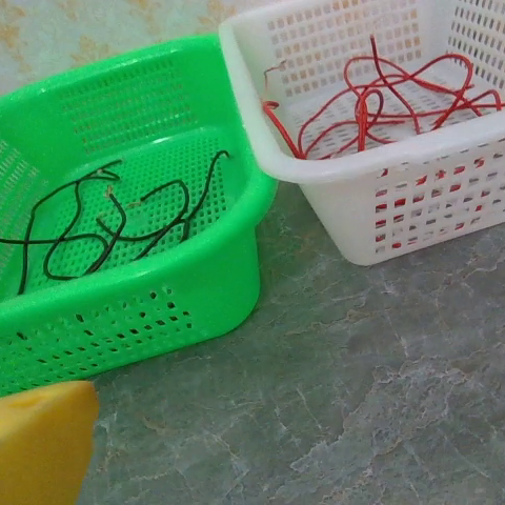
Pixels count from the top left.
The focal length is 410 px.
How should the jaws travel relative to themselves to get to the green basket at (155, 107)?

16.9 cm left, 1.4 cm up and 41.4 cm forward

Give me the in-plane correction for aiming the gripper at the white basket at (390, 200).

4.3 cm right and 0.4 cm up

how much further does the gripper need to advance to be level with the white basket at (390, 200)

12.9 cm

